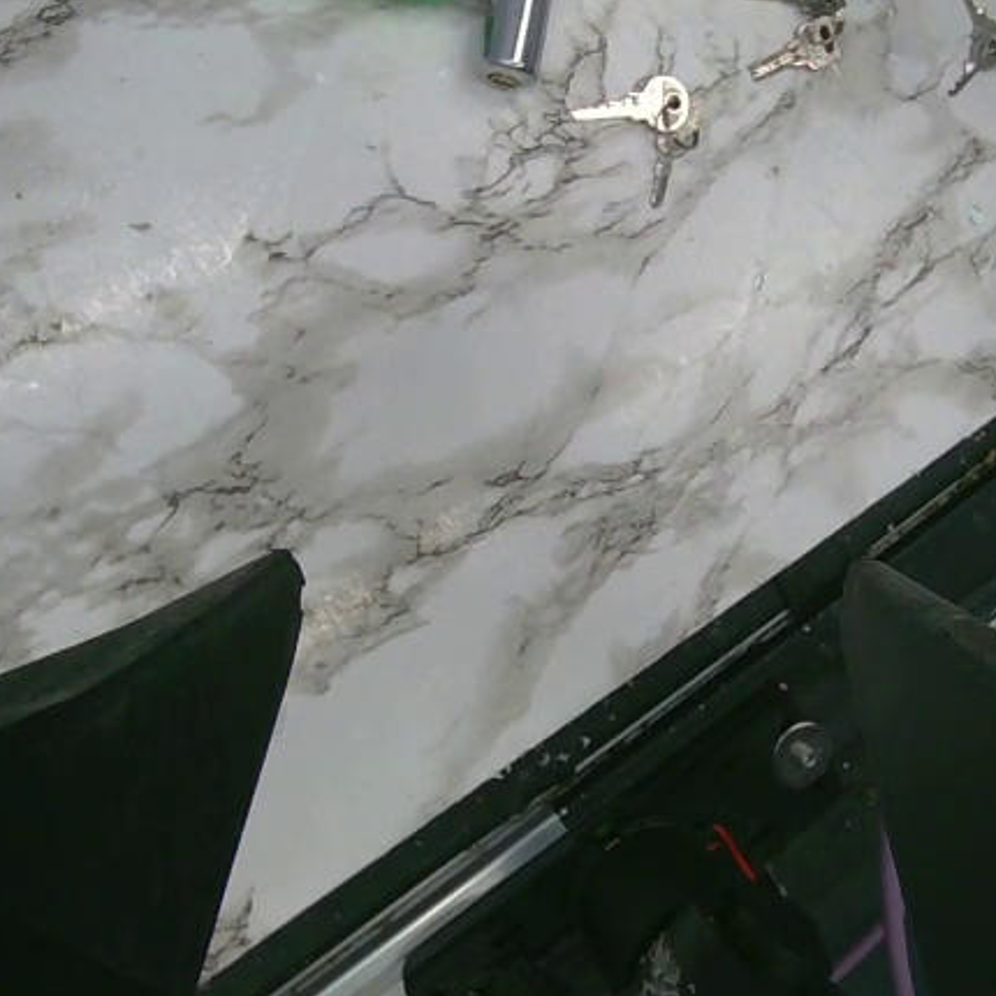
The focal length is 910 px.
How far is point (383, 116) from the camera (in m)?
0.313
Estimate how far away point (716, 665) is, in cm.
40.0
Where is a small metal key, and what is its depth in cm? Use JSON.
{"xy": [811, 49], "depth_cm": 36.3}
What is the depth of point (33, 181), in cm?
28.1
